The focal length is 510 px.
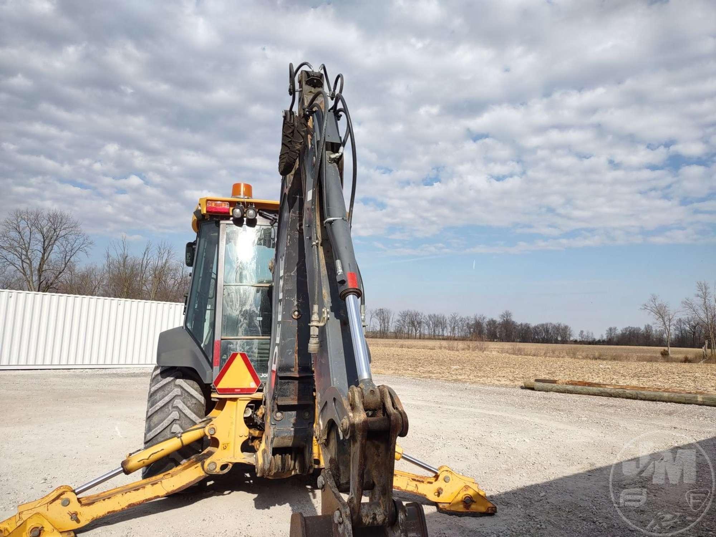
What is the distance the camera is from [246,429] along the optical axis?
172 inches

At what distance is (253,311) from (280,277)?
96 centimetres

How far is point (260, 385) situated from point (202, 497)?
1.29m

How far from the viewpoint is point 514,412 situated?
10367 mm

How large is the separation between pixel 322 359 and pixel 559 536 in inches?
112

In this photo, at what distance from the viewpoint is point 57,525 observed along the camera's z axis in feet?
12.4

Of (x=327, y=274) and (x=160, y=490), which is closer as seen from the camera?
(x=327, y=274)

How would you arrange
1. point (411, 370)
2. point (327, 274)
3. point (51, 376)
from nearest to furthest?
point (327, 274), point (51, 376), point (411, 370)

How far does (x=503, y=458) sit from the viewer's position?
679 cm

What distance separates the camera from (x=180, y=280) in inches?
1543

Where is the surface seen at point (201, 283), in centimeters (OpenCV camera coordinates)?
(-162, 15, 526)

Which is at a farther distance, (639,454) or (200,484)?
(639,454)

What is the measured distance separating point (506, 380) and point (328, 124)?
52.8 feet

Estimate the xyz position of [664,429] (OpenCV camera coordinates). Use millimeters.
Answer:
(5335, 2797, 8812)

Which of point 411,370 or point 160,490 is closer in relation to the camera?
point 160,490

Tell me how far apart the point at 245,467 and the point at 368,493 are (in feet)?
13.1

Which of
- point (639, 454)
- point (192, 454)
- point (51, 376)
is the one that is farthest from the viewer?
point (51, 376)

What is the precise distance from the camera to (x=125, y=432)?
797cm

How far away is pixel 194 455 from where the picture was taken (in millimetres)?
4570

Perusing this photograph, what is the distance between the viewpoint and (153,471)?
4.70m

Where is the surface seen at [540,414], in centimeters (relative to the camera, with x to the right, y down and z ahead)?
(368, 295, 1022)

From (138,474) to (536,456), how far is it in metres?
5.04

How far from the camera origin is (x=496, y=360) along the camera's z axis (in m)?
28.5
